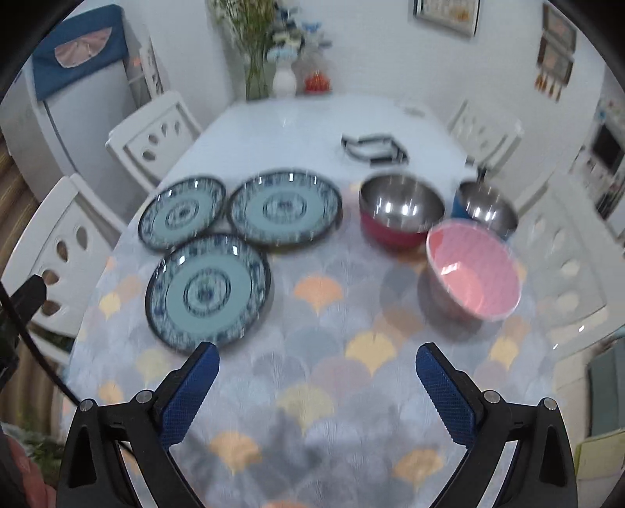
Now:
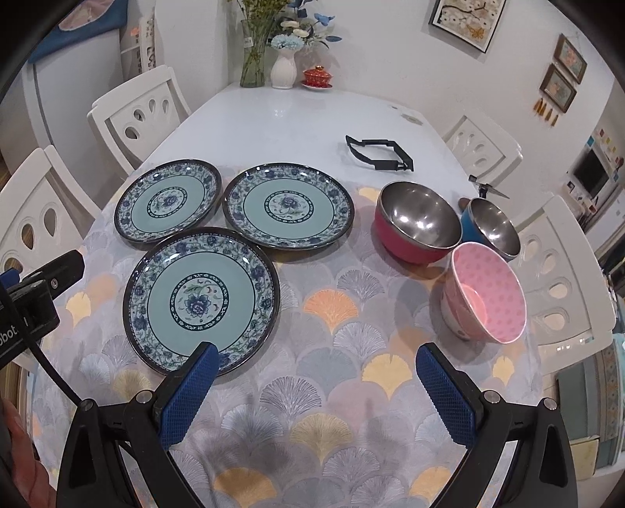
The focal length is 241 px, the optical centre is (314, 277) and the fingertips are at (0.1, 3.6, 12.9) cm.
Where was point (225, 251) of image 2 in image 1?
[228, 250]
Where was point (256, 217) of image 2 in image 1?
[255, 219]
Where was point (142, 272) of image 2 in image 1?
[161, 272]
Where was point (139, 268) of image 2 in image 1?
[158, 269]
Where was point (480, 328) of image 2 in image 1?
[459, 306]
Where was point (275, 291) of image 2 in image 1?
[267, 281]
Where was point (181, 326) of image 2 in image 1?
[191, 313]
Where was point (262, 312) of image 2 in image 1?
[256, 299]
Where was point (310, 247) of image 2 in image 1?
[301, 241]
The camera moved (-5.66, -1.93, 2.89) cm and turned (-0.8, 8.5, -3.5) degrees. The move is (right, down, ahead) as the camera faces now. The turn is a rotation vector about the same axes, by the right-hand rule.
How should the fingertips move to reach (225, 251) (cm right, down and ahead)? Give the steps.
Same point in image 1: (228, 250)
Lens distortion: small
Without the rotation = (228, 250) rotated by (0.8, -8.5, 3.5) degrees = (187, 238)
Disparity in x = 187 - 225 = -38 px
Pixels from centre = 187 - 314 = -127 px
Depth = (focal length * move right - pixels from centre * move ahead) / disparity = (241 * (-5.66) - (-127) * 2.89) / (-38) = (-1364.06 - (-367.03)) / (-38) = -997.03 / (-38) = 26.2 cm
Right of the camera: about -10.2 cm
Down from the camera: about -3.0 cm
From the fingertips = (right, down, depth) - fingertips = (-10.2, -3.0, 26.2) - (0.1, 3.6, 12.9) = (-10.3, -6.6, 13.3) cm
Between the fingers? no
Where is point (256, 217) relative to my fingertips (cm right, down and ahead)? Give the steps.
Same point in image 1: (255, 219)
Lens distortion: small
Without the rotation = (255, 219) rotated by (0.8, -8.5, 3.5) degrees = (219, 208)
Disparity in x = 219 - 256 = -37 px
Pixels from centre = 219 - 314 = -95 px
Depth = (focal length * move right - pixels from centre * move ahead) / disparity = (241 * (-5.66) - (-95) * 2.89) / (-37) = (-1364.06 - (-274.55)) / (-37) = -1089.51 / (-37) = 29.4 cm
Right of the camera: about -7.5 cm
Down from the camera: about -7.7 cm
From the fingertips = (right, down, depth) - fingertips = (-7.5, -7.7, 29.4) - (0.1, 3.6, 12.9) = (-7.6, -11.3, 16.5) cm
Between the fingers? no
